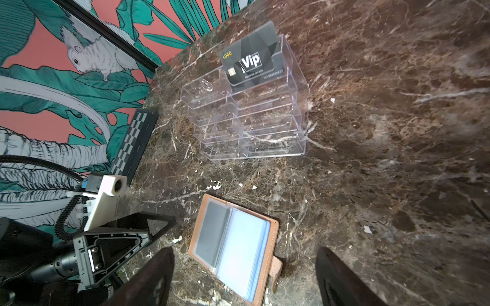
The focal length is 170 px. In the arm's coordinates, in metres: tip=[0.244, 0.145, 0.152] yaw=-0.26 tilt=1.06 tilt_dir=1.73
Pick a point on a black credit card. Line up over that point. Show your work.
Black credit card: pixel (247, 62)
Where the gripper would land: (316, 251)
Error right in the image ~ -0.023 m
Error up in the image ~ 0.211 m
Image right, in the arm's axes = (cos(yaw), sin(yaw)) = (cos(-0.26), sin(-0.26)) = (0.966, -0.257)
Image up, in the arm's axes = (-sin(yaw), cos(yaw)) = (0.257, 0.966)
Move = error right * image right + error up * image up = -0.023 * (0.966, -0.257) + 0.211 * (0.257, 0.966) = (0.032, 0.210) m
New position = tip + move = (0.244, 0.145) + (0.032, 0.210) = (0.276, 0.355) m
Distance to move = sqrt(0.032**2 + 0.210**2) = 0.212 m
Already lined up (within 0.02 m)? 0.212 >= 0.02, so no
